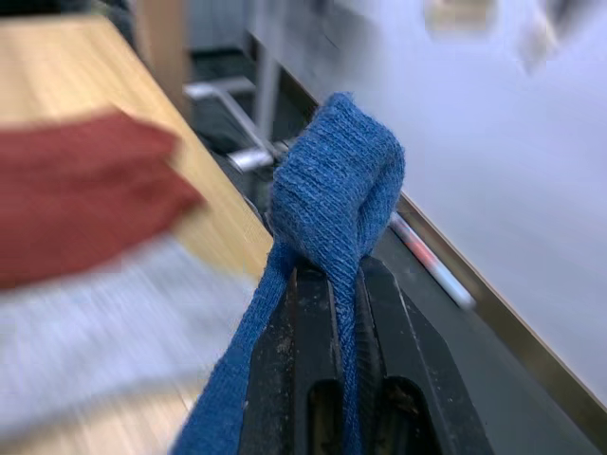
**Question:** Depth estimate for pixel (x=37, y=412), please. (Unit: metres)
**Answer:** 0.18 m, roughly.

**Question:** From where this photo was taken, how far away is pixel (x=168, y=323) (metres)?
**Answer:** Maybe 0.22 m.

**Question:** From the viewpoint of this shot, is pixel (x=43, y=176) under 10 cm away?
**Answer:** no

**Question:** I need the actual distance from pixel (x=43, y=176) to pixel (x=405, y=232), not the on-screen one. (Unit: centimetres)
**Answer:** It's about 103 cm.

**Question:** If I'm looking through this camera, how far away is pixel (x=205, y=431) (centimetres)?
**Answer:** I'd estimate 8 cm.

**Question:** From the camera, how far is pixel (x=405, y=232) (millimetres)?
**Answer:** That's 1162 mm.

